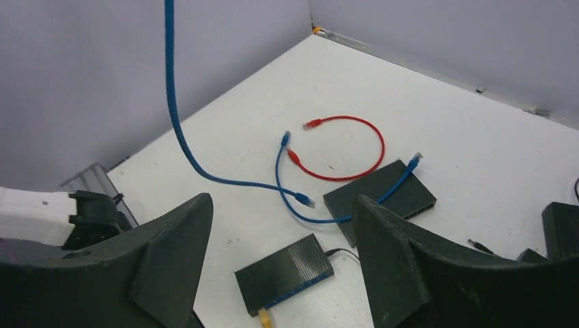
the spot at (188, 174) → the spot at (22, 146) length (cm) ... 33
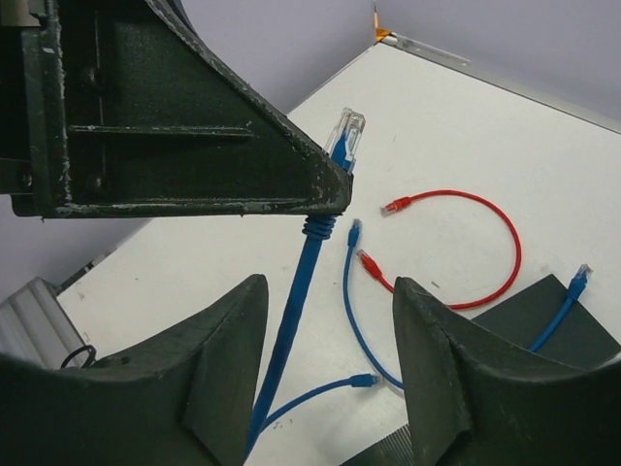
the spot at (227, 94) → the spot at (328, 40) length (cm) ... 73
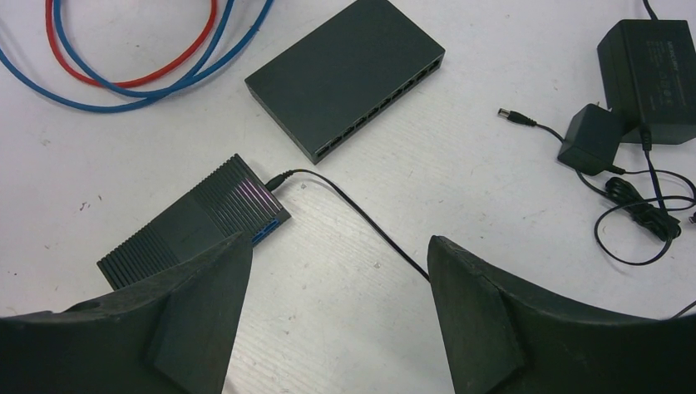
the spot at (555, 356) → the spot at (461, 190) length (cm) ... 26
